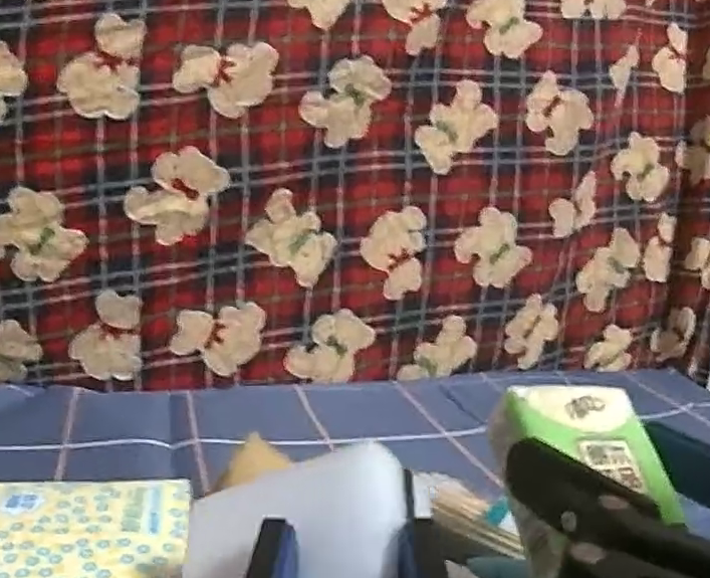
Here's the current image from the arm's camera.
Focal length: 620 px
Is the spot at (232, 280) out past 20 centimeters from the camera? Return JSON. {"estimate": true}
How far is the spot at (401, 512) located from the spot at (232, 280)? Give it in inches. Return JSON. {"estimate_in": 14.8}
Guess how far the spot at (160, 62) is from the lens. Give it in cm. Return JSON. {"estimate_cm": 40.0}
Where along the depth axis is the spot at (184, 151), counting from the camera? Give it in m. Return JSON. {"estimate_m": 0.426}
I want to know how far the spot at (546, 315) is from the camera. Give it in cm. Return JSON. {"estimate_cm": 58.0}
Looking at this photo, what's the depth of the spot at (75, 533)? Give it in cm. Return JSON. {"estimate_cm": 18.3}
